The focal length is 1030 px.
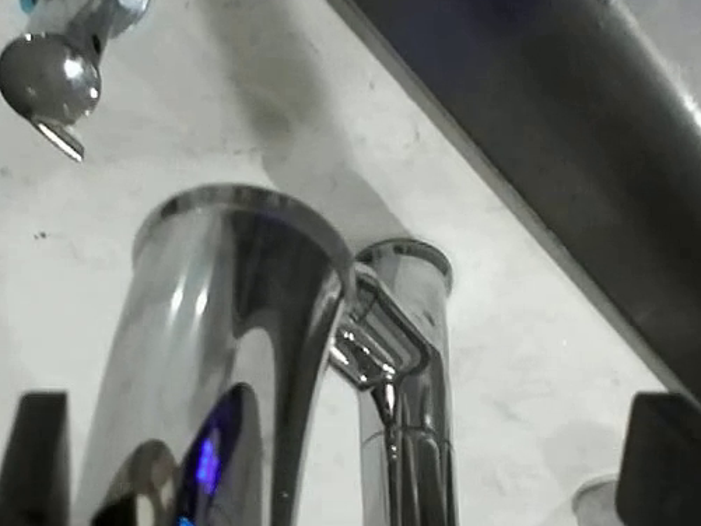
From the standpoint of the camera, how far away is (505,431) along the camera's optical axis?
59.6 centimetres

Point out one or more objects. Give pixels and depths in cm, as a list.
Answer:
- main hose (413, 511): 40.3 cm

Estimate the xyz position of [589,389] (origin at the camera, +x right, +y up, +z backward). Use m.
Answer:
(0.123, -0.068, -0.575)

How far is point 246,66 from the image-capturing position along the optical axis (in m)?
0.446

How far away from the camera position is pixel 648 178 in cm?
74.9

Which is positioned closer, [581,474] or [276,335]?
[276,335]

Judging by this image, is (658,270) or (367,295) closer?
(367,295)

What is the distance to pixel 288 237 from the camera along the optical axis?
199mm

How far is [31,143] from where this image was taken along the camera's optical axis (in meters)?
0.468

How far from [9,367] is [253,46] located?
249mm

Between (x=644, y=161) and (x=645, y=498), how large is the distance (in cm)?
60.9

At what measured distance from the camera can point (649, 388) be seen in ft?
1.876

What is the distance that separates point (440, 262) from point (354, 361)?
0.291 ft

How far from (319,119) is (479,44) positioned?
20.3cm

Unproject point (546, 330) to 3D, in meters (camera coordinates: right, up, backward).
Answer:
(0.096, -0.035, -0.546)

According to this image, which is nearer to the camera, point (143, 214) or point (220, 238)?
point (220, 238)

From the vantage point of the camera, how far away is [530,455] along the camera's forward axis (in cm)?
60.8

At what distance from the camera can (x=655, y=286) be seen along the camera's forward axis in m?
0.763
